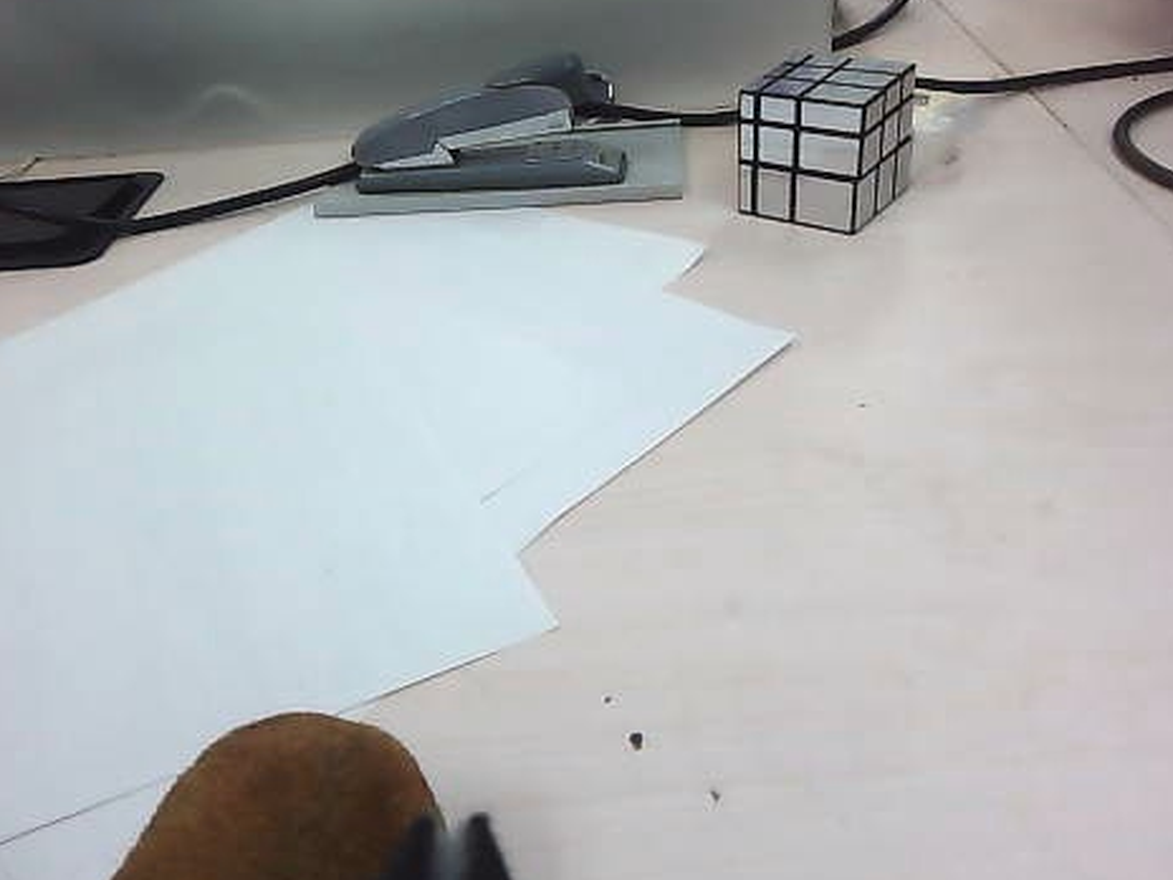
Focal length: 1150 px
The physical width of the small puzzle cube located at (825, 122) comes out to 76 millimetres.
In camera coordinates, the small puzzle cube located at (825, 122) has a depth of 477 millimetres.
